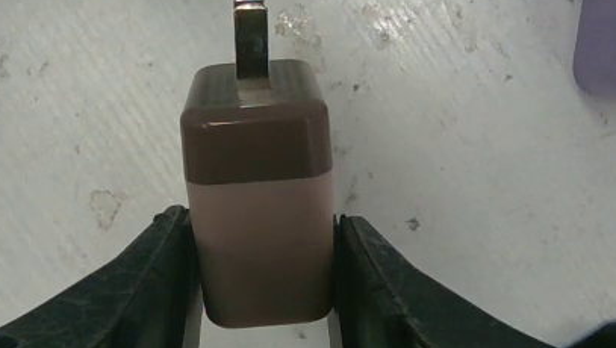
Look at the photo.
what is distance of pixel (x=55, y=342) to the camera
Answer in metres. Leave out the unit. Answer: 0.075
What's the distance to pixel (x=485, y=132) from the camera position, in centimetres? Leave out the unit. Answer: 19.8
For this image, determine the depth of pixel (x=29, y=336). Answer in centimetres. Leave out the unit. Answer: 7.7
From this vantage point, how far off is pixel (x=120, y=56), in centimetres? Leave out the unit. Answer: 19.4
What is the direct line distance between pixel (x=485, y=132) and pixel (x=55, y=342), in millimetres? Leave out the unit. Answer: 151
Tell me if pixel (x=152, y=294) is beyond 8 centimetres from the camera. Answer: Yes
